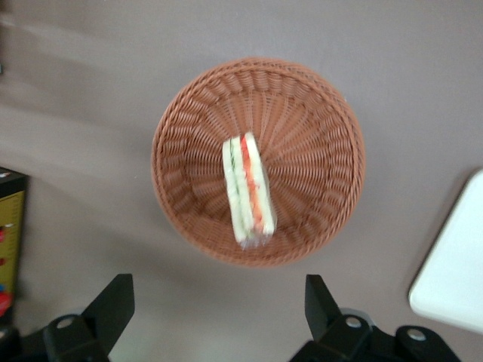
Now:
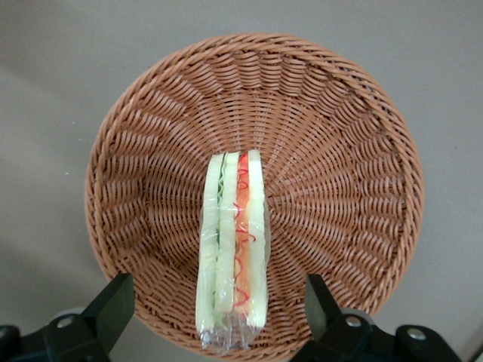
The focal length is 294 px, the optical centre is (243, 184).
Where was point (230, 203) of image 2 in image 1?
[240, 169]
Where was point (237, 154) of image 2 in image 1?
[238, 138]
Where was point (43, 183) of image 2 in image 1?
[122, 187]
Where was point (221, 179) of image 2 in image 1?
[232, 157]
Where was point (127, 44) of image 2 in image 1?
[151, 84]
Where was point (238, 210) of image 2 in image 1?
[246, 172]
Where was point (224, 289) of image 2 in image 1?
[247, 216]
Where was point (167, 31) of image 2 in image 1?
[173, 69]
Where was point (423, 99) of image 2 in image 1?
[356, 66]
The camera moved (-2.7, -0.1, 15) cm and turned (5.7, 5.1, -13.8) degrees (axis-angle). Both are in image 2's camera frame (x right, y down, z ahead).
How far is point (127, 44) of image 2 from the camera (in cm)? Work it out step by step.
Same point in image 1: (151, 84)
Lens distortion: small
With the camera's turn undone = (151, 84) rotated by (-5.7, -5.1, 13.8) degrees = (148, 91)
Shift in y = 91 − 44 = 47 px
Pixels from centre = 91 − 184 = -93 px
Depth = (focal length × move down − pixels from centre × move ahead) / shift = (294 × (-0.1) − (-93) × 15) / 47 = (-29.4 − (-1395)) / 47 = 1365.6 / 47 = 29.1 cm
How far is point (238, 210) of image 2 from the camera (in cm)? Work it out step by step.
Same point in image 1: (246, 172)
Lens distortion: small
With the camera's turn undone = (246, 172) rotated by (-5.7, -5.1, 13.8) degrees = (219, 199)
Shift in x = 219 − 238 = -19 px
Pixels from centre = 219 − 243 = -24 px
Depth = (focal length × move right − pixels from centre × move ahead) / shift = (294 × (-2.7) − (-24) × 15) / (-19) = (-793.8 − (-360)) / (-19) = -433.8 / (-19) = 22.8 cm
